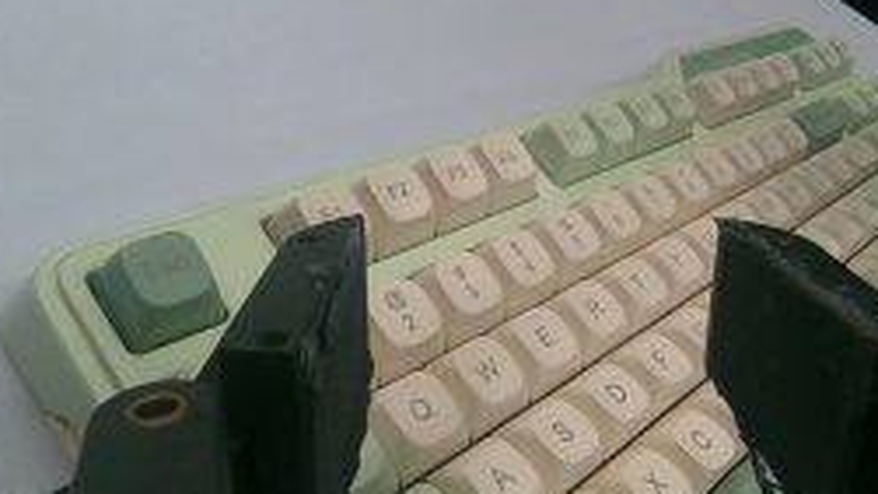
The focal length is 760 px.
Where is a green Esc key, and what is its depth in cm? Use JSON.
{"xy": [152, 285], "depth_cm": 13.4}
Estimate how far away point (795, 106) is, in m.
0.307
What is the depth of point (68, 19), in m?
0.238
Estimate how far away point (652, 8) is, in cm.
41.0
